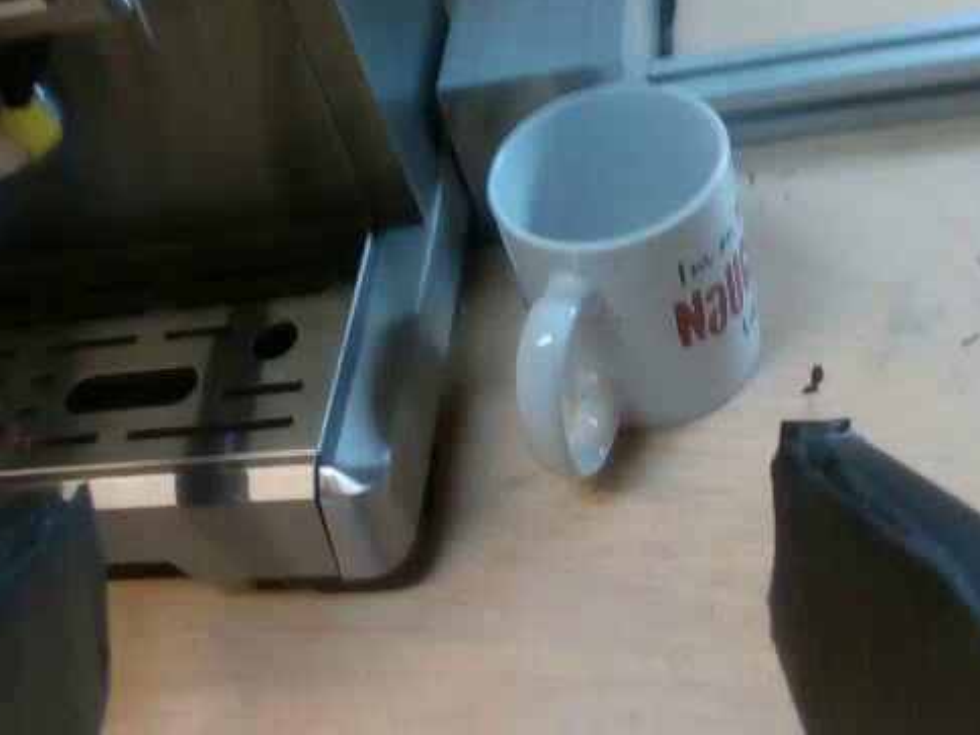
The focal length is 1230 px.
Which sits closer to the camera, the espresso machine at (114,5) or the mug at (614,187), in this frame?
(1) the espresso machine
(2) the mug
(1)
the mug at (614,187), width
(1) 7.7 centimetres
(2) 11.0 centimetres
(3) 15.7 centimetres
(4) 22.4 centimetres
(1)
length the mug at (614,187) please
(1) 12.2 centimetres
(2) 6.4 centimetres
(1)
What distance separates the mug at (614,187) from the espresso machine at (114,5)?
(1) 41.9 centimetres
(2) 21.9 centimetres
(2)
